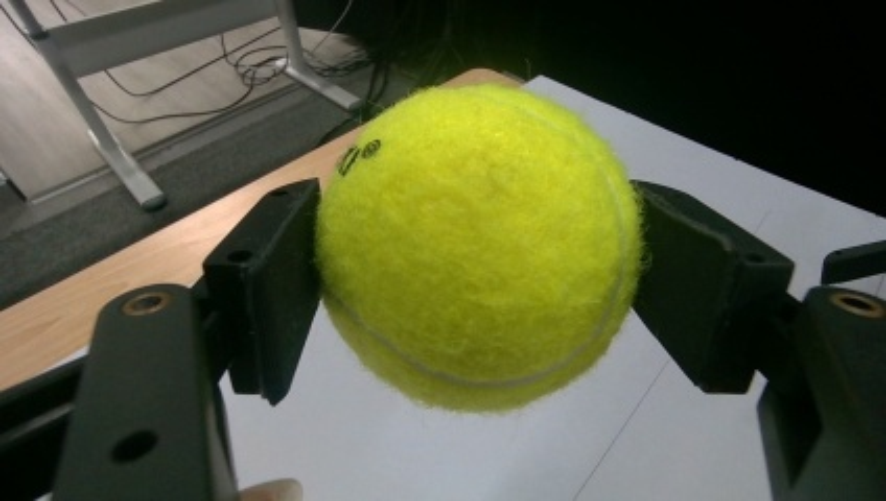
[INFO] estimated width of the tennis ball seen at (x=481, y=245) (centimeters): 6.8
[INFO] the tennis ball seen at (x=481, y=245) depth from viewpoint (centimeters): 8.2
